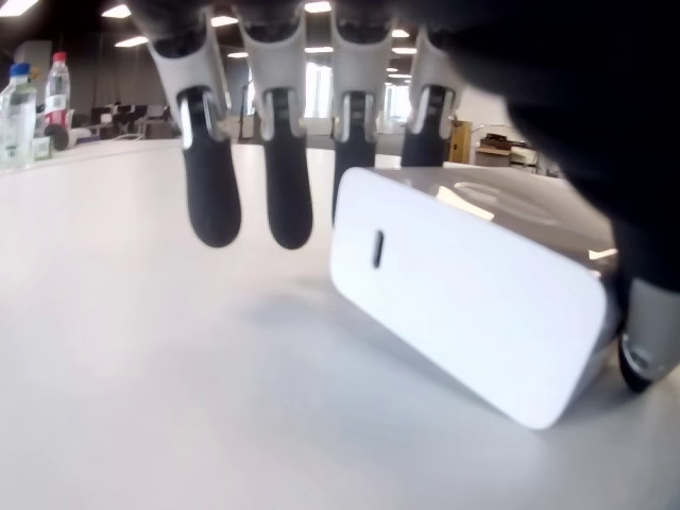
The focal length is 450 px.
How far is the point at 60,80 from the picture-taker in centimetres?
84.3

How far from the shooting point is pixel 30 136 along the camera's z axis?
0.483 metres

